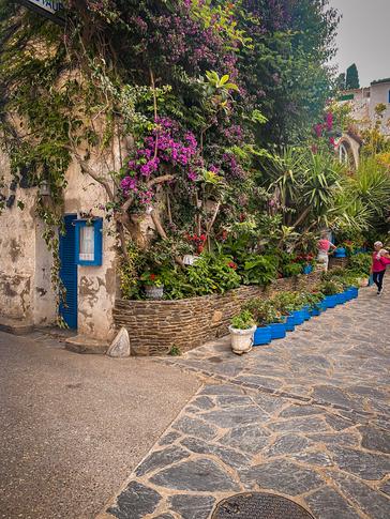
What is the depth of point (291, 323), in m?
8.500
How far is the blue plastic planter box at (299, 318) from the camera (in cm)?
895.3
